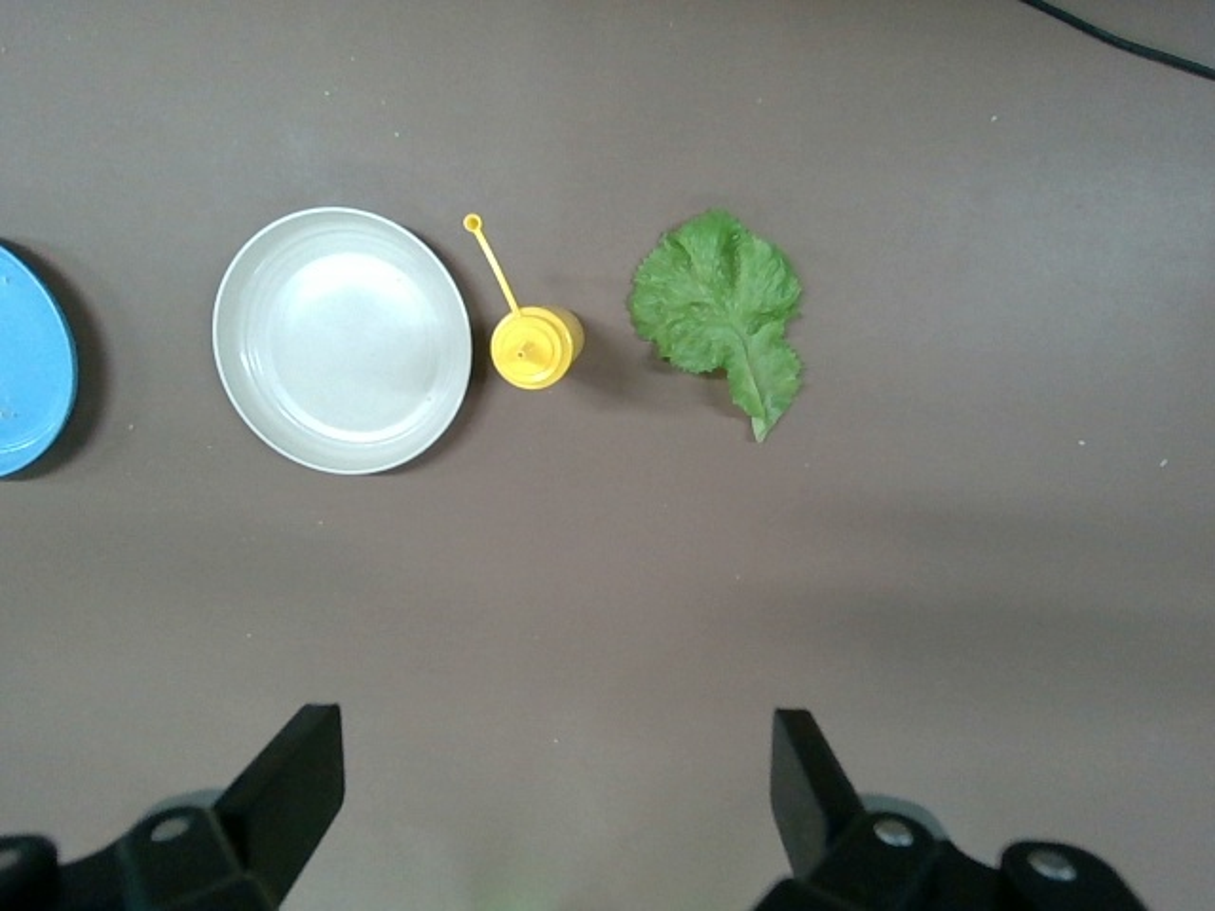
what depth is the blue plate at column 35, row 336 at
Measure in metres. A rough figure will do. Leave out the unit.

0.57

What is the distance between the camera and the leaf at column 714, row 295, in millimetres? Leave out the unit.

539

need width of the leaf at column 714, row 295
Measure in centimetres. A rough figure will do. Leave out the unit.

14

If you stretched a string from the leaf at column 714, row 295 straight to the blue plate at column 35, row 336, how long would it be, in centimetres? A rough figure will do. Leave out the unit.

53

